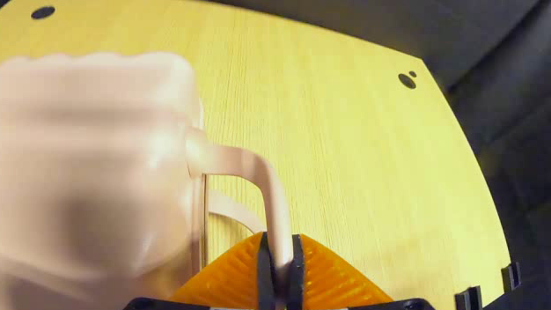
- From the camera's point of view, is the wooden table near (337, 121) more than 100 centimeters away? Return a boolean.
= false
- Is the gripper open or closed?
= Closed around the pink handle
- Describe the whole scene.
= A glossy pale pink object with a ridged body and a curved handle sits on the left of a yellowish wood-grain surface. Orange gripper fingers with black parts reach in from the bottom, one on each side of the handle. The surface has dark round holes near its far corners, and the area beyond it is dark grey.
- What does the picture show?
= A gripper with orange fingers is at the handle of a shiny pale pink, ridged object on a light wood-look surface.
